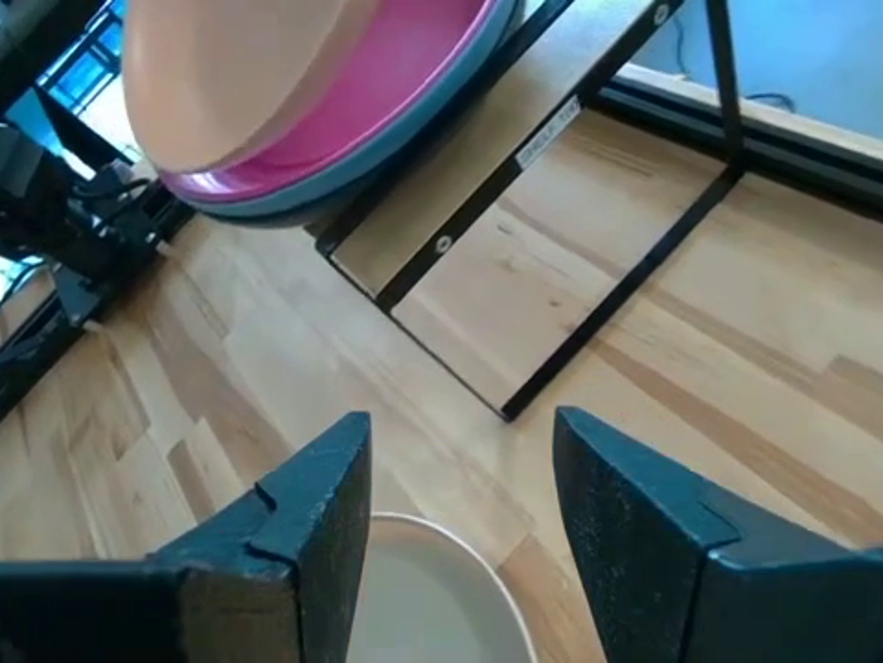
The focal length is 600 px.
Query: fingertips to the beige plate at pixel (438, 614) under 0.6 m? Yes or no?
Result: yes
